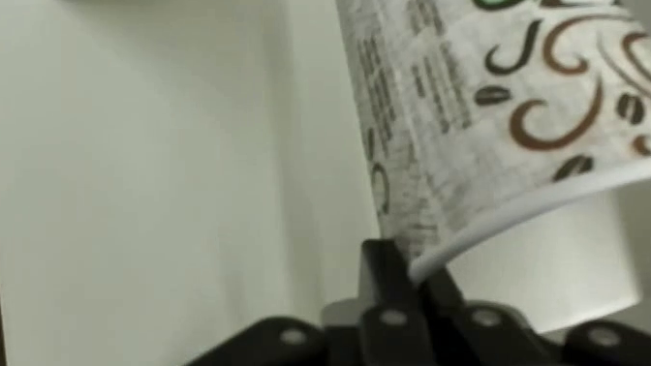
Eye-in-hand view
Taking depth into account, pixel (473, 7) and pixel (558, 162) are 0.045 meters apart.
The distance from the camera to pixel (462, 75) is 0.157 meters.
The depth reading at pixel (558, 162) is 0.138 meters.
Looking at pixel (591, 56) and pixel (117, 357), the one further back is pixel (117, 357).
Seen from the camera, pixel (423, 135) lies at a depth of 0.158 meters.
